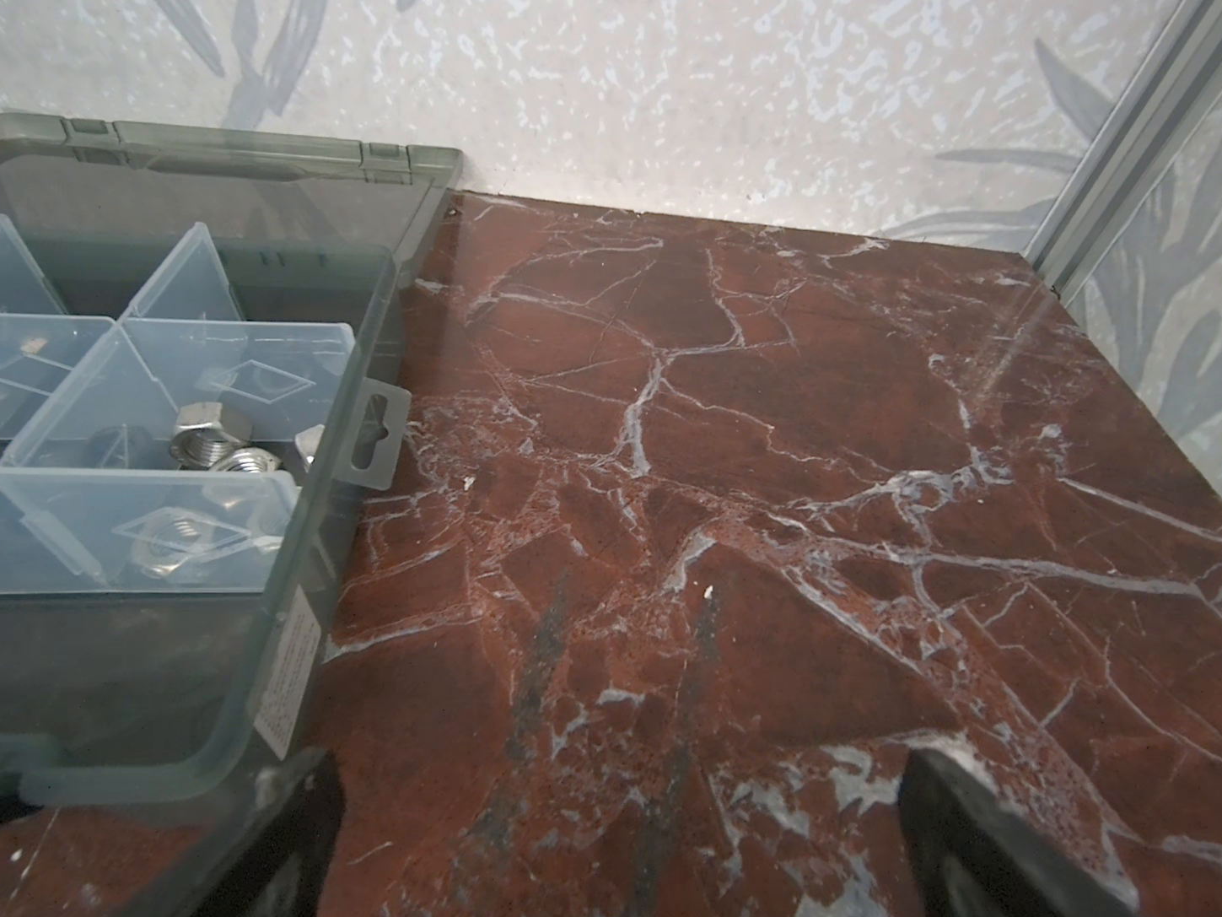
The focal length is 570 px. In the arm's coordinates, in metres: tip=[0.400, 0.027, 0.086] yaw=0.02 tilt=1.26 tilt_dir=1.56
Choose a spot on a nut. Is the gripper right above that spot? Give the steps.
Nut: at (209, 429)
Going straight down, the gripper lands at: (583, 881)
Error right in the image ≈ -0.138 m
Error up in the image ≈ 0.119 m
Image right, in the arm's axes = (cos(yaw), sin(yaw)) = (cos(0.02), sin(0.02)) = (1.000, 0.020)
Image up, in the arm's axes = (-sin(yaw), cos(yaw)) = (-0.020, 1.000)
Move = error right × image right + error up × image up = -0.138 × (1.000, 0.020) + 0.119 × (-0.020, 1.000) = (-0.140, 0.116) m
New position = tip + move = (0.400, 0.027) + (-0.140, 0.116) = (0.260, 0.143) m
Distance to move = √((-0.140)² + 0.116²) = 0.182 m
Lined up (within 0.02 m)? 0.182 ≥ 0.02, so no
